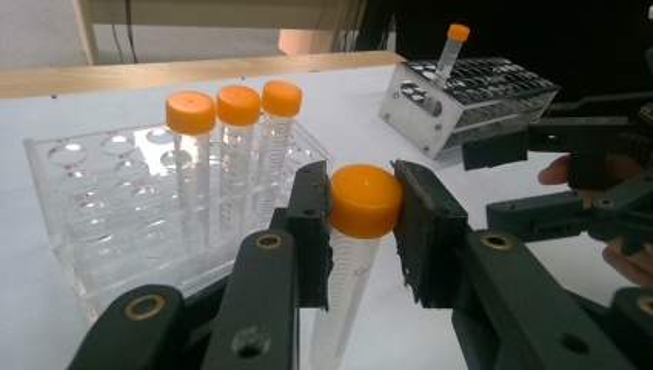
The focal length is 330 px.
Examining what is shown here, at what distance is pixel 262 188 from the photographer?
0.201 metres

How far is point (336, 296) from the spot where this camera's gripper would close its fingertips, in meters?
0.043

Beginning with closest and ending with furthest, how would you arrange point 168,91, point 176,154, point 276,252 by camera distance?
point 276,252
point 176,154
point 168,91

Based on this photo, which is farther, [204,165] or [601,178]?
[601,178]

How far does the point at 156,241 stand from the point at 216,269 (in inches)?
1.96

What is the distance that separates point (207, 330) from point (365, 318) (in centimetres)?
17.8

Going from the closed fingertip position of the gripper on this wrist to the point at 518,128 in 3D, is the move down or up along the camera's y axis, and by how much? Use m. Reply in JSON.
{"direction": "up", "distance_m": 0.043}

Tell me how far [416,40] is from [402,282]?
140.4 cm

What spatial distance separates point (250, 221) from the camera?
22.0 centimetres

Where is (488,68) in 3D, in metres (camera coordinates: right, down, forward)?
(0.227, -0.160, 0.459)

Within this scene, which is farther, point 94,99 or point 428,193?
point 94,99

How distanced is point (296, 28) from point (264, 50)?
69.9 centimetres

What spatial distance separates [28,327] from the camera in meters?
0.174

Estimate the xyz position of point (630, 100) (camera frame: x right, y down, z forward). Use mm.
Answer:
(178, -48, 193)

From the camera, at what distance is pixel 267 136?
18.7cm

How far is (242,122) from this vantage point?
0.525 feet

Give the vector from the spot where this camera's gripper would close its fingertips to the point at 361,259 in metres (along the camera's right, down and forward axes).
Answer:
(0.002, 0.019, 0.002)

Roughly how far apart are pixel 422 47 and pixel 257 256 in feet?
5.007

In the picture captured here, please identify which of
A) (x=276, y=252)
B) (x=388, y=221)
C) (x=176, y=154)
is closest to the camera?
(x=276, y=252)

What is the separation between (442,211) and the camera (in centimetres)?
7.9

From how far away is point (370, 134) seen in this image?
0.398 meters

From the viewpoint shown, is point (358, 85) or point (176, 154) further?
point (358, 85)

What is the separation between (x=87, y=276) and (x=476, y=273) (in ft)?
0.605

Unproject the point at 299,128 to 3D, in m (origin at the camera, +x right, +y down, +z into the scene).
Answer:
(-0.018, -0.040, 0.239)

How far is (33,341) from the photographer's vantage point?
17.0cm

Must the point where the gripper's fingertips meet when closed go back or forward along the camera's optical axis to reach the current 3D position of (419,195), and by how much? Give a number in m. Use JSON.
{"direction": "back", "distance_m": 0.025}

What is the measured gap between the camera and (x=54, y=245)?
13.5 centimetres
